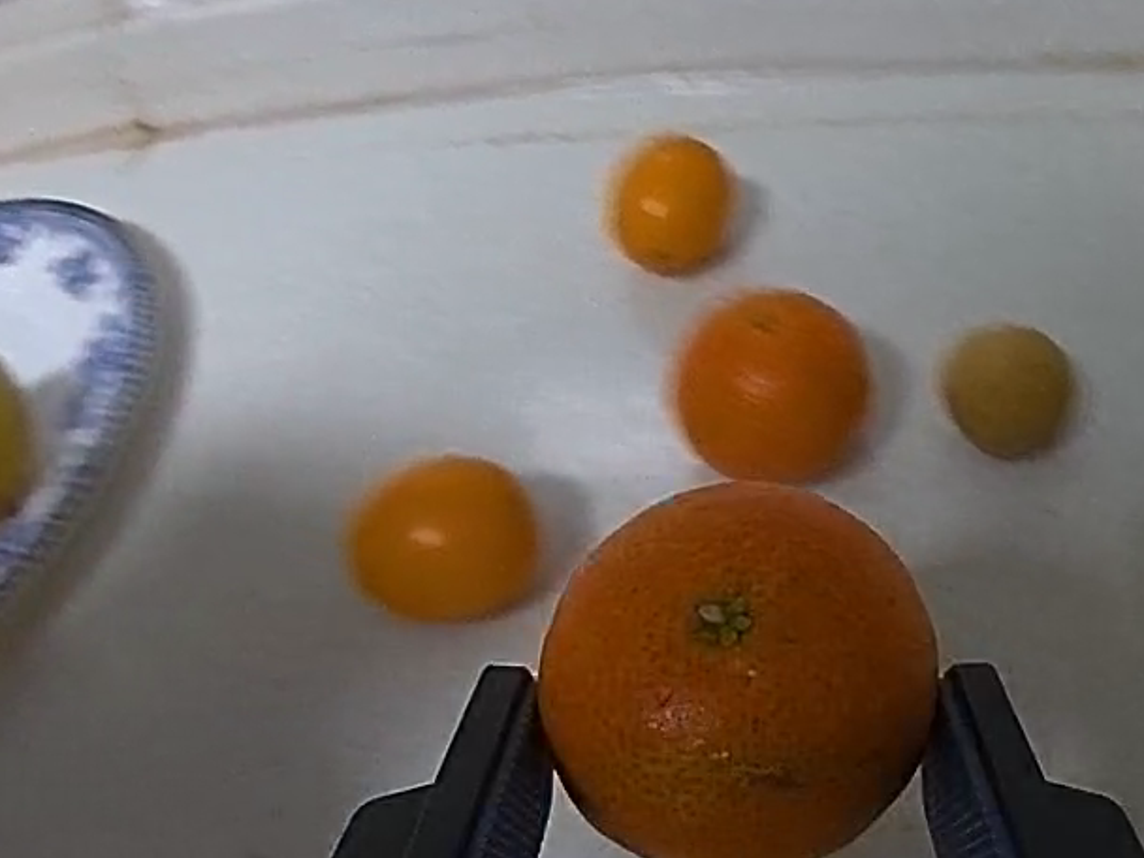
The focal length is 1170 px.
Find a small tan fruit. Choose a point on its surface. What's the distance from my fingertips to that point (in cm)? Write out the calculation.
Where the fingertips would meet: pixel (745, 703), depth ≈ 12.9 cm
Small tan fruit: pixel (1007, 390), depth ≈ 22.6 cm
Forward = object depth − fingertip depth = 22.6 − 12.9 = 9.7 cm
Right of the fingertips ≈ 5.3 cm
Down from the fingertips ≈ -3.5 cm
Total distance = √(forward² + right² + down²) = √(9.7² + 5.3² + (-3.5)²) = 11.6 cm
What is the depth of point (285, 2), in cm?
34.6
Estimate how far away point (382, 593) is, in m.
0.211
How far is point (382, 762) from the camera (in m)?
0.201
